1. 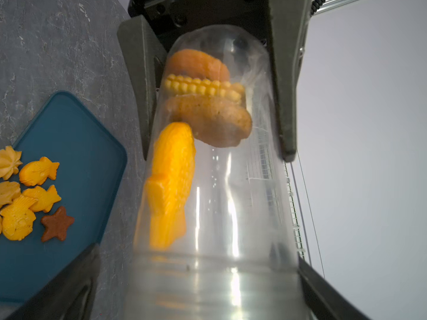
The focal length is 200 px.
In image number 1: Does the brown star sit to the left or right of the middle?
left
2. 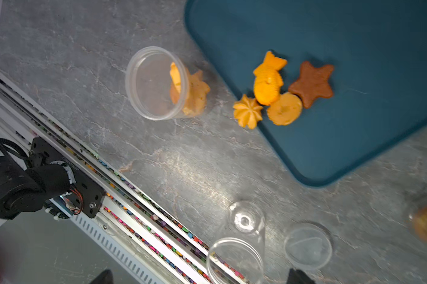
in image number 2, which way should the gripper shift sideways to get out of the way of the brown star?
left
